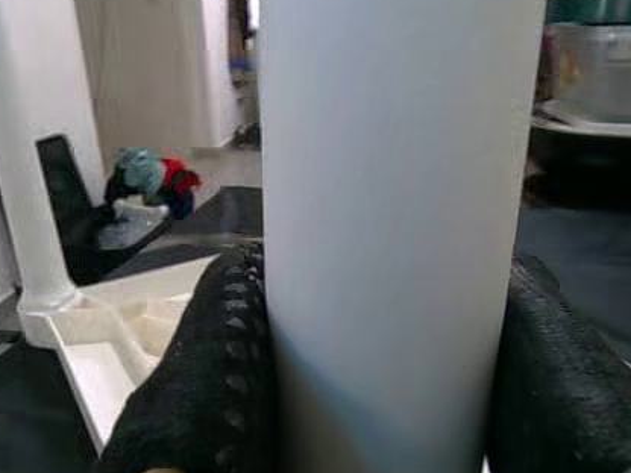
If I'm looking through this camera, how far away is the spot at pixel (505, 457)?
approximately 72 mm
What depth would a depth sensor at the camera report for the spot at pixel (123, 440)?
approximately 60 mm
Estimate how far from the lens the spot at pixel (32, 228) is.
approximately 470 mm
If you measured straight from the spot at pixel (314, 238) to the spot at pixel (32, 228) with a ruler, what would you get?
approximately 458 mm
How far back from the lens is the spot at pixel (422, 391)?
approximately 68 mm
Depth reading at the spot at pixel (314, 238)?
approximately 66 mm
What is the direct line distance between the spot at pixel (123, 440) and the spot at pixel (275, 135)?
approximately 36 mm
